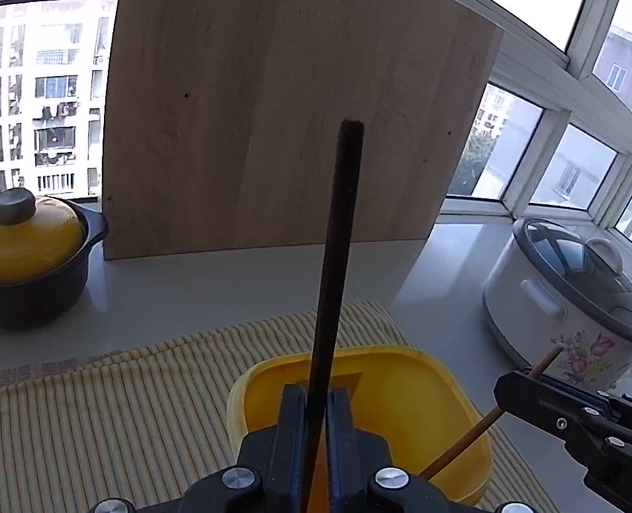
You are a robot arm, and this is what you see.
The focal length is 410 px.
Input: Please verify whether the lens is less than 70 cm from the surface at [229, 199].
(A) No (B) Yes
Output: B
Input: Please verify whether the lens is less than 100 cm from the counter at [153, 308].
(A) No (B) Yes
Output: B
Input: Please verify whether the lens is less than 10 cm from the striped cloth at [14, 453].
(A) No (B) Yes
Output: A
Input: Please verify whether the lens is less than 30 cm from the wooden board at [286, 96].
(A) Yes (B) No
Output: B
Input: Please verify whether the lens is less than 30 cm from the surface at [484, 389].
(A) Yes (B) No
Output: B
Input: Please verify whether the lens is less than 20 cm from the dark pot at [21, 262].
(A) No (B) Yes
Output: A
